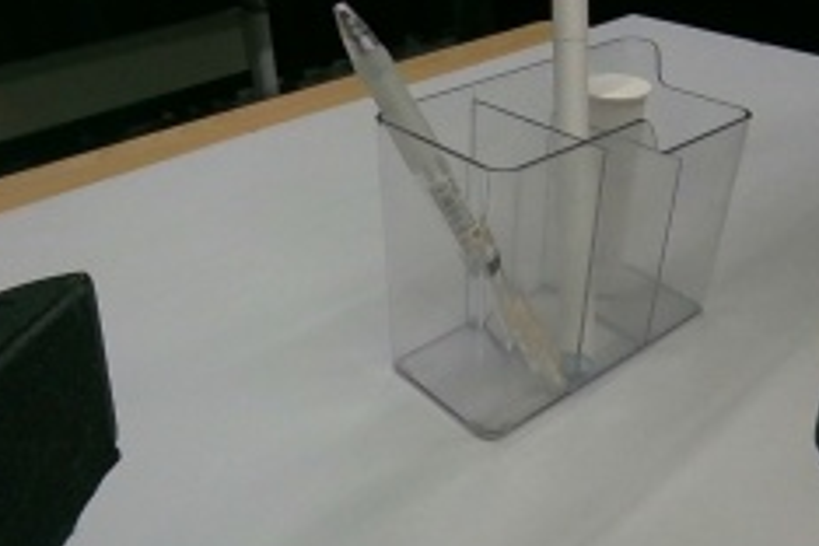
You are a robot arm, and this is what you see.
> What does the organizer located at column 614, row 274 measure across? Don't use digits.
thirteen centimetres
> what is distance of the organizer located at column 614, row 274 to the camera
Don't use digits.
twenty-six centimetres
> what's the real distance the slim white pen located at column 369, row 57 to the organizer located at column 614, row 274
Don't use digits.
eleven centimetres
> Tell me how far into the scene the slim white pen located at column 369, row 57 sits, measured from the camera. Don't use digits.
twenty-three centimetres
